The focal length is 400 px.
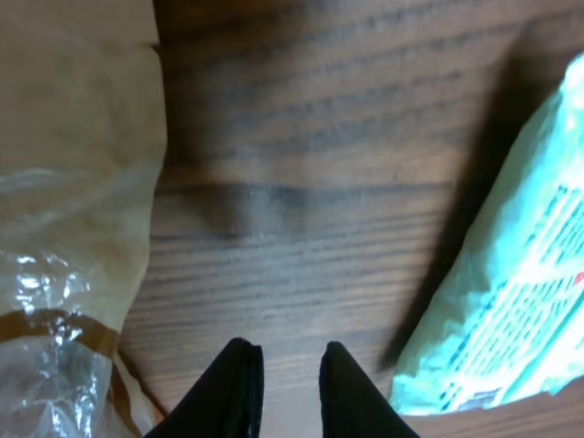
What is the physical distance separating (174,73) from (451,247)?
0.284 ft

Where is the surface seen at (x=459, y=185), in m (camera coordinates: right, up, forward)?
(0.042, 0.008, 0.100)

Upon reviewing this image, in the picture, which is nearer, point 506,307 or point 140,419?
point 506,307

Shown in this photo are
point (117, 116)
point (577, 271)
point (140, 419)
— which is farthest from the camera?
point (140, 419)

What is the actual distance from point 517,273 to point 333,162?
1.97 inches

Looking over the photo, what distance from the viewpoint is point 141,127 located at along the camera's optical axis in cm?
7.3

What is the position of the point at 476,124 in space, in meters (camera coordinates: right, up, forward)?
(0.041, 0.021, 0.089)

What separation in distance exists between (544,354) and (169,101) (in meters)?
0.12

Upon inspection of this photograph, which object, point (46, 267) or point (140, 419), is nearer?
point (46, 267)

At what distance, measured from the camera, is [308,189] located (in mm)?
94

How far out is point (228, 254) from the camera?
10.5cm

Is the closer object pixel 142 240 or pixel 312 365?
pixel 142 240

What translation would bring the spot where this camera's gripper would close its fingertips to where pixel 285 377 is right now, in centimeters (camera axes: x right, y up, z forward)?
(0.0, -2.6, 5.3)

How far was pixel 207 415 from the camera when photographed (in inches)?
2.36

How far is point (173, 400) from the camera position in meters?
0.15

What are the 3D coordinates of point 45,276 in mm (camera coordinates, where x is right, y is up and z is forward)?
(-47, -11, 75)

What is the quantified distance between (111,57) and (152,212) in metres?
0.04

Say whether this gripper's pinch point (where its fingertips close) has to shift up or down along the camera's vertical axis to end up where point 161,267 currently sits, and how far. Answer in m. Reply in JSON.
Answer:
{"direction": "up", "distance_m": 0.021}

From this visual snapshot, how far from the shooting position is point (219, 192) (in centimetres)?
9.2

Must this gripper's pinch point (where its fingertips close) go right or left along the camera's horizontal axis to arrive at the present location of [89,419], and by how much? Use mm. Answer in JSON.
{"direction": "left", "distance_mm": 46}

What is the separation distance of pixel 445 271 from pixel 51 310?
10.4cm

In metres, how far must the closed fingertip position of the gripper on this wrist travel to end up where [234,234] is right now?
0.03

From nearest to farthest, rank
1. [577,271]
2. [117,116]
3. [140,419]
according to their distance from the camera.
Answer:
[117,116] → [577,271] → [140,419]

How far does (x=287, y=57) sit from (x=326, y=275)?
0.06 m

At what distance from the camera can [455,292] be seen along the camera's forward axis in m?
0.11

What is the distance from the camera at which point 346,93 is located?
80 millimetres

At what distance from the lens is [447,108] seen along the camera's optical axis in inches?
3.36
